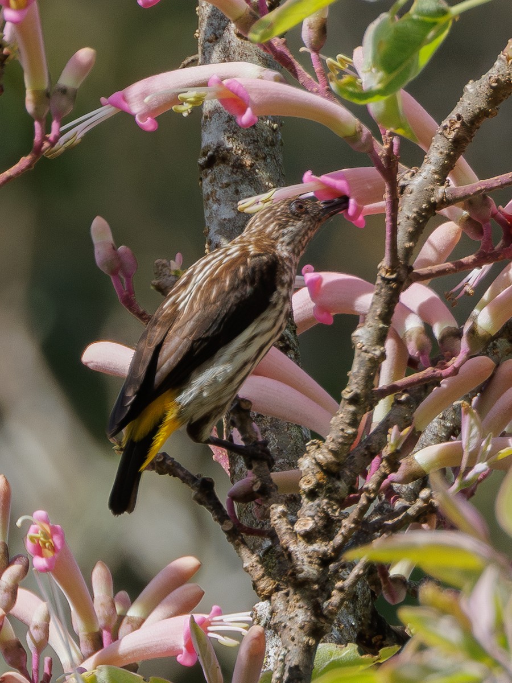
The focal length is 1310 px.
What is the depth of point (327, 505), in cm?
37.4
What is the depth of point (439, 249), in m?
0.436
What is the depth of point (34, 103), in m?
0.422
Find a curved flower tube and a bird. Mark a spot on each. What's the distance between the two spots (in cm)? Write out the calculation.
Curved flower tube: pixel (157, 98), depth ≈ 41.8 cm
Bird: pixel (211, 338), depth ≈ 53.0 cm
Difference across the image ≈ 7.7 cm
Depth difference = 53.0 - 41.8 = 11.2 cm
Total distance = √(difference across the image² + depth difference²) = √(7.7² + 11.2²) = 13.6 cm
